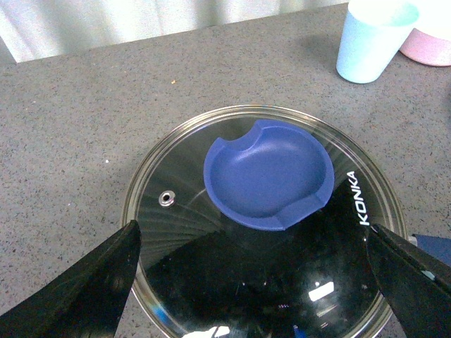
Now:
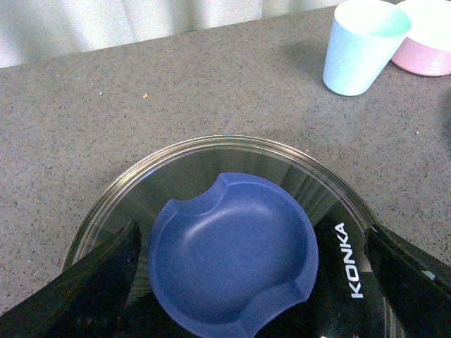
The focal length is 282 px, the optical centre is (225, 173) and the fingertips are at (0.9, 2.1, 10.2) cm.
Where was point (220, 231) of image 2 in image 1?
[257, 162]
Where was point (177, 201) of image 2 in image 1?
[224, 140]
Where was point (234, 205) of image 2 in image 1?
[267, 144]
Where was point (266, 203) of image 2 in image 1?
[293, 142]
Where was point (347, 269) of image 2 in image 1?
[356, 204]
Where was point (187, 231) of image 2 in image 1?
[232, 161]
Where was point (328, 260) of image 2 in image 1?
[340, 197]
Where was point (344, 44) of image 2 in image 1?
[356, 34]
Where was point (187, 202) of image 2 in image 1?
[231, 142]
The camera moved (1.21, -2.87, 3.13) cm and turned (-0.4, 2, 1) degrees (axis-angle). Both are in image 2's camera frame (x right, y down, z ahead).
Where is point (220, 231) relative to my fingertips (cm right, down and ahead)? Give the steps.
Same point in image 1: (257, 162)
Lens distortion: small
With the camera's turn undone = (257, 162) rotated by (0.4, -2, -1) degrees = (247, 160)
Parallax in y = 160 - 231 = -71 px
Pixels from centre = 160 - 173 = -13 px
Depth = (focal length * move down - pixels from centre * move ahead) / parallax = (282 * (-2.87) - (-13) * 3.13) / (-71) = (-809.34 - (-40.69)) / (-71) = -768.65 / (-71) = 10.8 cm
Right of the camera = (x - centre x) * depth / focal length = (220 - 225) * 10.8 / 282 = -0.2 cm
Down from the camera = (y - centre y) * depth / focal length = (231 - 173) * 10.8 / 282 = 2.2 cm
From the fingertips = (right, down, depth) - fingertips = (-0.2, 2.2, 10.8) - (0.9, 2.1, 10.2) = (-1.1, 0.1, 0.6) cm
Would the fingertips close on that exact spot? maybe
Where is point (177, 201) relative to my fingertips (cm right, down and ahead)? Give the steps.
Same point in image 1: (224, 140)
Lens distortion: small
With the camera's turn undone = (224, 140) rotated by (0.4, -2, -1) degrees = (214, 138)
Parallax in y = 138 - 201 = -63 px
Pixels from centre = 138 - 173 = -35 px
Depth = (focal length * move down - pixels from centre * move ahead) / parallax = (282 * (-2.87) - (-35) * 3.13) / (-63) = (-809.34 - (-109.55)) / (-63) = -699.79 / (-63) = 11.1 cm
Right of the camera = (x - centre x) * depth / focal length = (177 - 225) * 11.1 / 282 = -1.9 cm
Down from the camera = (y - centre y) * depth / focal length = (201 - 173) * 11.1 / 282 = 1.1 cm
From the fingertips = (right, down, depth) - fingertips = (-1.9, 1.1, 11.1) - (0.9, 2.1, 10.2) = (-2.8, -1.0, 0.9) cm
Would the fingertips close on that exact spot? maybe
